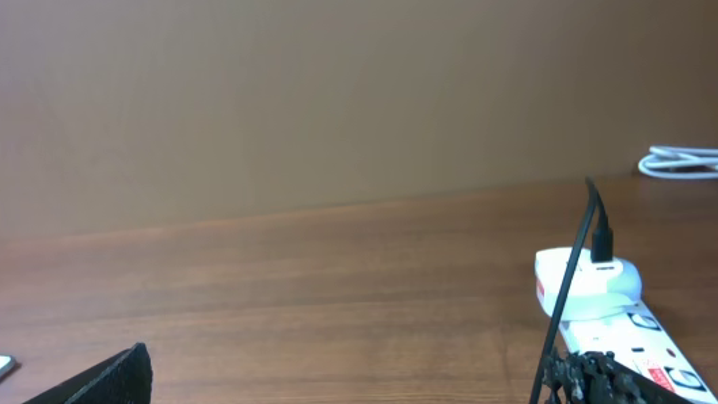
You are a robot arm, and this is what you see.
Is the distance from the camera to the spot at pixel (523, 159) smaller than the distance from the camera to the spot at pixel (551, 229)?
No

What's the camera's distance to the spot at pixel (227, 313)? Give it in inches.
Roughly 17.3 in from the viewpoint.

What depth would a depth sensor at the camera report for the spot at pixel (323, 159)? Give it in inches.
It's roughly 24.4 in from the lens.

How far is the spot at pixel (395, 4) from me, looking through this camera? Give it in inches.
Its depth is about 20.9 in.

